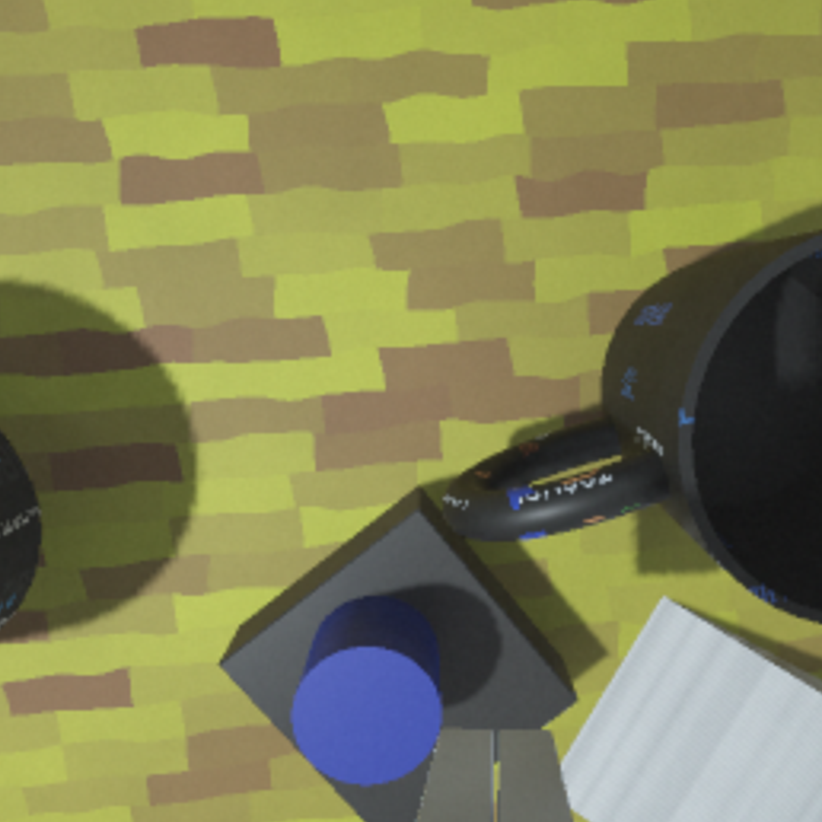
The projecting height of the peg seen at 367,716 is 30 mm.
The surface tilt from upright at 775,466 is 89°.
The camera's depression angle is 82°.
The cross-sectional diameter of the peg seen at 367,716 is 30 mm.
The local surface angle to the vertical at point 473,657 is 90°.
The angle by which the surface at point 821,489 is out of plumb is 3°.
